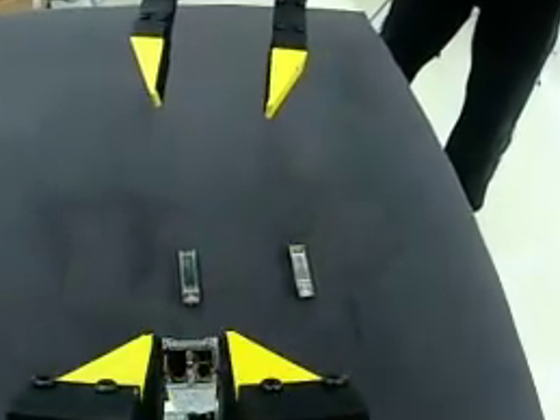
I want the one farther from the camera, the spot at pixel (526, 412) or the spot at pixel (556, 232).
A: the spot at pixel (526, 412)
B: the spot at pixel (556, 232)
B: the spot at pixel (556, 232)
Distance between the spot at pixel (502, 226) and the spot at pixel (303, 323) please
A: 30.9 centimetres
B: 140.2 centimetres
C: 65.9 centimetres
D: 14.5 centimetres
B: 140.2 centimetres
How much deeper does the spot at pixel (502, 226) sit in the image than the spot at pixel (24, 330)?
A: 55.6 centimetres
B: 120.3 centimetres
B: 120.3 centimetres
Next: the spot at pixel (472, 293) or the spot at pixel (420, 187), which is closer to the camera?
A: the spot at pixel (472, 293)
B: the spot at pixel (420, 187)
A: the spot at pixel (472, 293)
I want to know how far the spot at pixel (472, 293) is from the spot at pixel (556, 232).
A: 145.5 centimetres
B: 78.6 centimetres
A: 145.5 centimetres
what is distance of the spot at pixel (303, 323) to the camera
A: 40.0 centimetres
B: 87.7 centimetres
C: 421.1 centimetres
D: 192.1 centimetres
A: 40.0 centimetres
What is the distance between the spot at pixel (24, 330) and the spot at pixel (420, 187), measured point to point?
A: 43.9 centimetres
B: 64.3 centimetres
A: 43.9 centimetres
